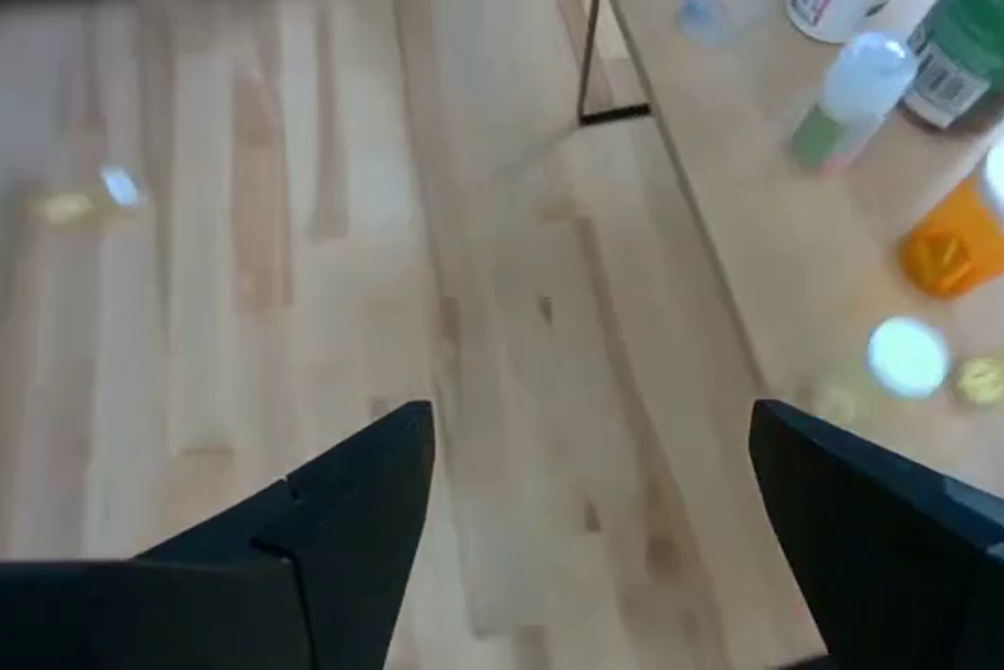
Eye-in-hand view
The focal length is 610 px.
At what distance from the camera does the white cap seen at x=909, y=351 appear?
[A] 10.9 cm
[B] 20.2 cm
[B]
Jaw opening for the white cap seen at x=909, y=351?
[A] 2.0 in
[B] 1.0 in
[B]
